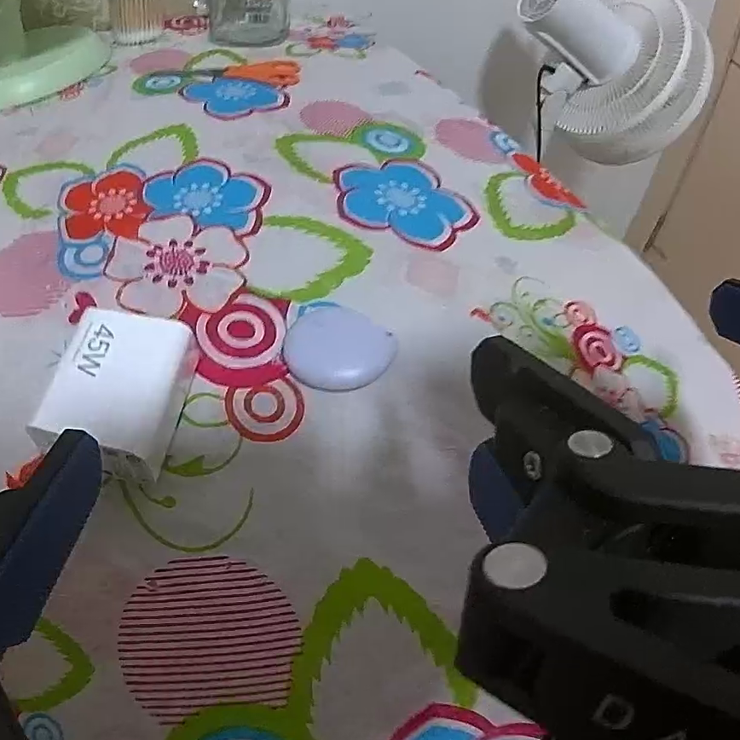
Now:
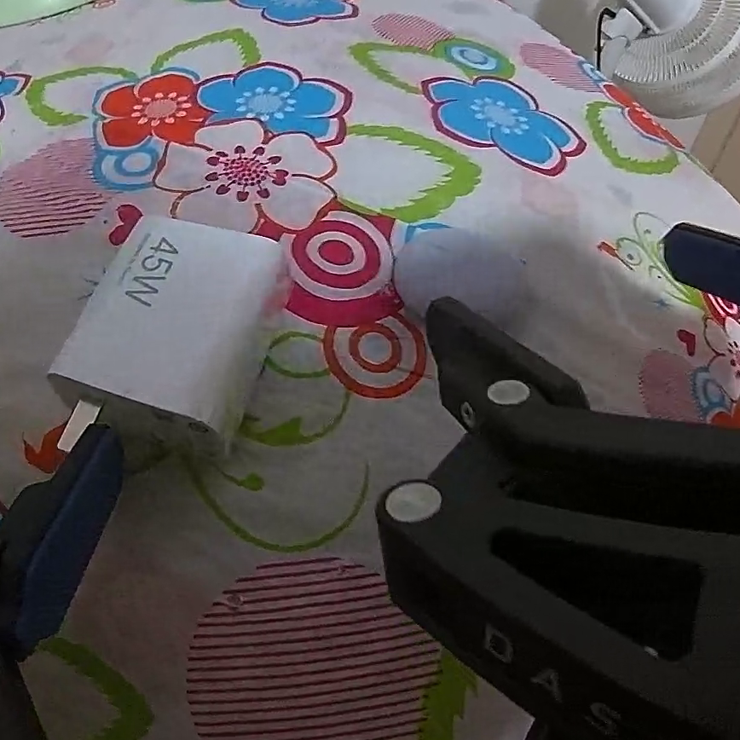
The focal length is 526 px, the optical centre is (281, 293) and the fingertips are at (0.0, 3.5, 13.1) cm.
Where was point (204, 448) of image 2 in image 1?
[139, 476]
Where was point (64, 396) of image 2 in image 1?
[36, 441]
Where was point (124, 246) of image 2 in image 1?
[77, 329]
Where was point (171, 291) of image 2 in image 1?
[110, 366]
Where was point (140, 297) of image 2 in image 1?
[87, 369]
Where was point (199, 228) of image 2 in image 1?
[131, 318]
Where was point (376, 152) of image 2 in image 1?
[284, 241]
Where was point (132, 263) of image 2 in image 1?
[82, 344]
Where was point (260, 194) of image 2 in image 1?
[186, 282]
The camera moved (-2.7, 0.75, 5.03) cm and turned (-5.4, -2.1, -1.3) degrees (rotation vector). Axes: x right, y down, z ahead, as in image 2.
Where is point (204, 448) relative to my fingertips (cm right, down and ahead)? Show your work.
Same point in image 1: (139, 476)
Lens distortion: too large to triangulate
Depth by eye ≈ 12.5 cm
Right of the camera = (x − centre x) × depth / focal length = (204 − 281) × 12.5 / 526 = -1.8 cm
Down from the camera = (y − centre y) × depth / focal length = (448 − 293) × 12.5 / 526 = 3.7 cm
From the fingertips = (right, down, depth) − fingertips = (-1.8, 3.7, 12.5) − (0.0, 3.5, 13.1) = (-1.8, 0.2, -0.6) cm
Between the fingers? yes
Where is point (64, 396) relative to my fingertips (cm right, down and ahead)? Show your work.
Same point in image 1: (36, 441)
Lens distortion: too large to triangulate
Depth by eye ≈ 12.1 cm
Right of the camera ≈ -5.4 cm
Down from the camera ≈ 2.6 cm
From the fingertips = (right, down, depth) − fingertips = (-5.4, 2.6, 12.1) − (0.0, 3.5, 13.1) = (-5.4, -0.9, -1.0) cm
Between the fingers? no
